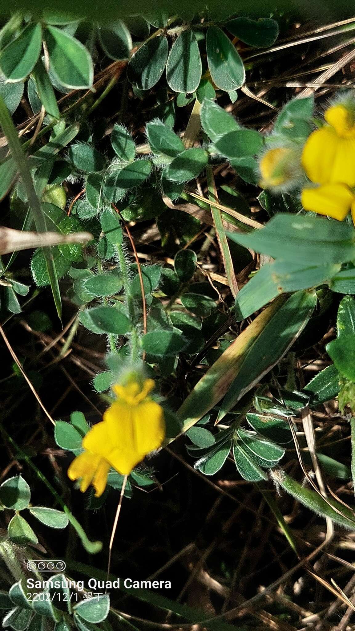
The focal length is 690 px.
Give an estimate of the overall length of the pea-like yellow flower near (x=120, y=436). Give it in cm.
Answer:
1.5
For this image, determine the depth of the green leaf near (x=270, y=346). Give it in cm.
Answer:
8.8
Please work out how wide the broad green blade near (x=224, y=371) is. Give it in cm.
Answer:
0.3
